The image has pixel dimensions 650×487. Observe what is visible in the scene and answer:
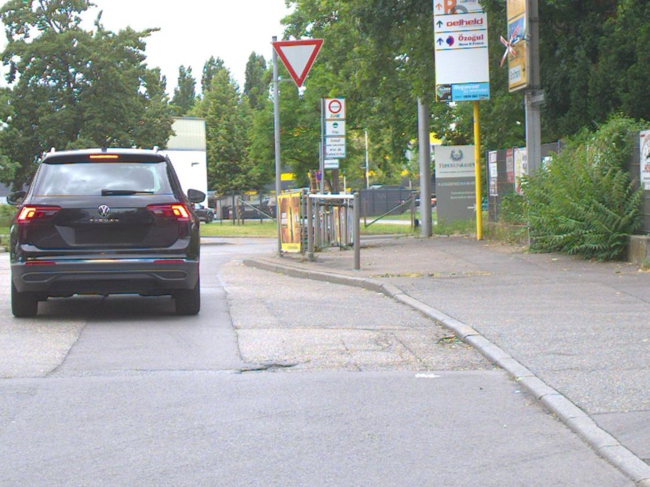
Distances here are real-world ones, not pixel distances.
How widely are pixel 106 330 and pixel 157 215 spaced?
3.86 ft

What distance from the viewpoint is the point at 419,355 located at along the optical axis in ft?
49.4

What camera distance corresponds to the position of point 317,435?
11035 mm

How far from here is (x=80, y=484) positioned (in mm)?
9652

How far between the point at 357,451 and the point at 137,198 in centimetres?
787

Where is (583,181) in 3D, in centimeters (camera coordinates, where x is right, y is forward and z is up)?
(332, 2572, 79)

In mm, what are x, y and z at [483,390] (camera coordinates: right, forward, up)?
(1006, 12787, -928)

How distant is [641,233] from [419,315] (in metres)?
5.78

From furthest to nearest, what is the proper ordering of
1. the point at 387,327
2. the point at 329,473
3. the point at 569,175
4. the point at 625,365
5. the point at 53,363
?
the point at 569,175 → the point at 387,327 → the point at 53,363 → the point at 625,365 → the point at 329,473

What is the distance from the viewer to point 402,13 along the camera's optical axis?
134 ft

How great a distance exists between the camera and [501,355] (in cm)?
1475

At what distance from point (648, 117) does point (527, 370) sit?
45.9 feet

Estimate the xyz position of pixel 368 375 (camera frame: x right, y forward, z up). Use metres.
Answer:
(0.30, 13.65, -0.89)

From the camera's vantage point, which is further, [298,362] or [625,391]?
[298,362]

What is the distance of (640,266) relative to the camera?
23.3 meters

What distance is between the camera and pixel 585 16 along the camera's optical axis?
37388 millimetres

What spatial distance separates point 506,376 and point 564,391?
1.08 m

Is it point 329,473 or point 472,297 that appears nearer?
point 329,473

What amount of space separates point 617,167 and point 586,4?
13.1m

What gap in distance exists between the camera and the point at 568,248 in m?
27.5

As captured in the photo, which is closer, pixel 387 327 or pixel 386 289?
pixel 387 327

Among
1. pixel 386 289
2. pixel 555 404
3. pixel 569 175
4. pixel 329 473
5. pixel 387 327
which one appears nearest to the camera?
pixel 329 473

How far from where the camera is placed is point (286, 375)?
1375 cm
